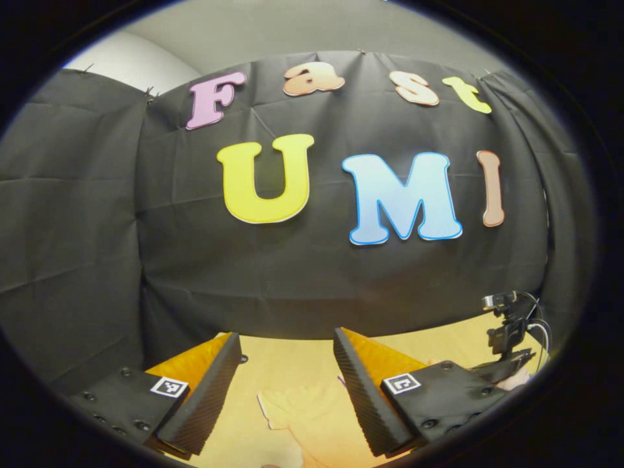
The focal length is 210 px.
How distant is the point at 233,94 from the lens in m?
0.84

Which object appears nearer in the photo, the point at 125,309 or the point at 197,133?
the point at 125,309

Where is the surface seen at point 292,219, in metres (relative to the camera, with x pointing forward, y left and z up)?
(0.703, 0.067, 0.057)

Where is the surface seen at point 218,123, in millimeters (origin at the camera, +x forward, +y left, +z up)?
(816, 441, 626)

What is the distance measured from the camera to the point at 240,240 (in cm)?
70.8

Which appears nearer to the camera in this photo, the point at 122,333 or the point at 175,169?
the point at 122,333

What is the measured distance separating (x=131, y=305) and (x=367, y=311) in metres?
0.99

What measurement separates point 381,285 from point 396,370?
2.001 ft

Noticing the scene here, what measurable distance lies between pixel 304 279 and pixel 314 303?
0.325 ft

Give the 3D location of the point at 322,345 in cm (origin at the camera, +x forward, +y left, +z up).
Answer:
(62.6, -4.7, -43.6)

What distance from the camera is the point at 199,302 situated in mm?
701

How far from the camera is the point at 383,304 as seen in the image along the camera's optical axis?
646 mm

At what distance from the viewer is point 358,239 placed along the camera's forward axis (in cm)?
66.9

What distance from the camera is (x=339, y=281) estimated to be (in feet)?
2.18

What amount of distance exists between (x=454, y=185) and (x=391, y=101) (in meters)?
0.53

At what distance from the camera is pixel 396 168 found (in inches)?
27.78

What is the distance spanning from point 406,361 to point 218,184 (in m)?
0.84

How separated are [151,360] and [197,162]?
1.12 m

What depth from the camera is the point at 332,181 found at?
0.71 m

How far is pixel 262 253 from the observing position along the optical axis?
0.70m
